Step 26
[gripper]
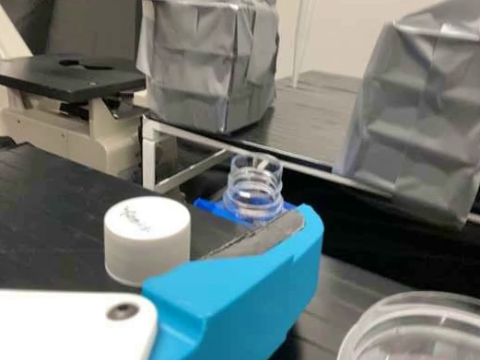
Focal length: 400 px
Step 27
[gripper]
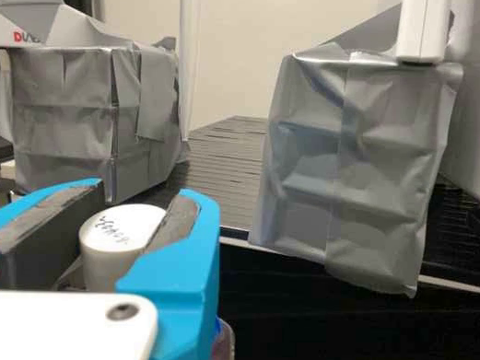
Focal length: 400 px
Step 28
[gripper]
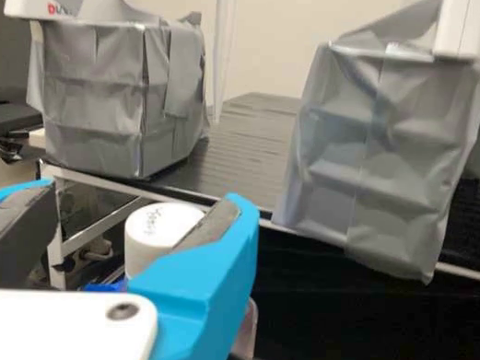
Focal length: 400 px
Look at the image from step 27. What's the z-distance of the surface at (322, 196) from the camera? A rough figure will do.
21 cm.
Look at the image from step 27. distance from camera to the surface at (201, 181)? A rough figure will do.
34 cm.
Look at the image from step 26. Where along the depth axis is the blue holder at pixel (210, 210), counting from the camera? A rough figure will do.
27 cm.
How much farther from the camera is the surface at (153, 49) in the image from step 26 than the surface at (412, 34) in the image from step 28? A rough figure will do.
13 cm.
